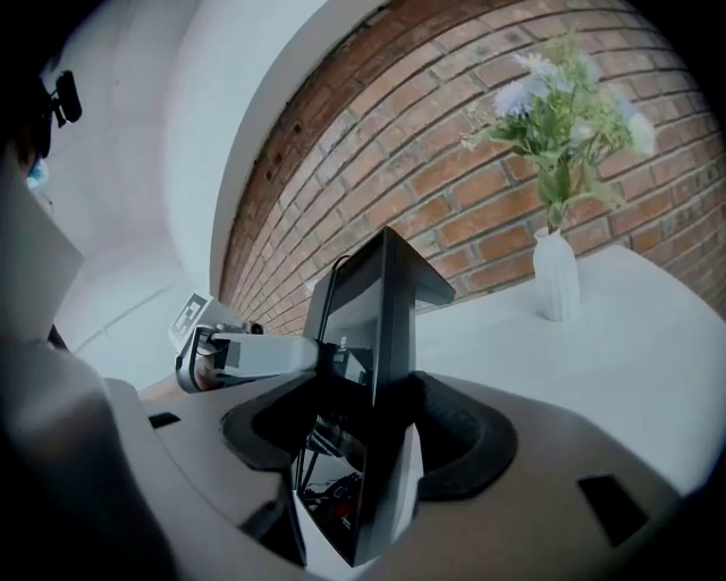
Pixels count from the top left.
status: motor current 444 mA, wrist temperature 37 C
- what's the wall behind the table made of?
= reddish brick
- how far away is the point at [252, 283] from the camera in this shot
Use metres.
= 0.917
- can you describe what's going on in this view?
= it's a fisheye view past a pair of gripper jaws, with a dark, angular object with glossy panels between them. to the right, a white vase of pale flowers and greenery sits on a white table. there's a brick wall behind, and a pale floor off to the left.
- Camera distance of the spot near [380, 318] (metres)?
= 0.086
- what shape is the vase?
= it's a slim, upright vase with a narrower neck and vertical ridges.
- Which one is less deep in the scene, the point at [516, 241] or the point at [501, 275]?
= point at [516, 241]
- Compute the norm of the vector from the point at [252, 283] to the spot near [380, 318]. Use metres.
= 1.071
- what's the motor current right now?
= 444 mA
